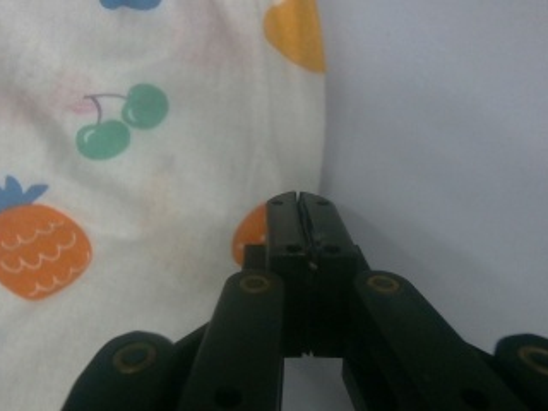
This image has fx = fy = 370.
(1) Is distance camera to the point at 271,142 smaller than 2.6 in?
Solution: no
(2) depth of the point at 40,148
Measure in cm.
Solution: 8.9 cm
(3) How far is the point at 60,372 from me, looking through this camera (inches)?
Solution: 3.4 in
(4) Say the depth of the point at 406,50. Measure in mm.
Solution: 130 mm
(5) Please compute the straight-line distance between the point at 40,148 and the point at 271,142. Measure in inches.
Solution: 2.3 in
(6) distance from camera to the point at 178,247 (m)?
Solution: 0.093 m
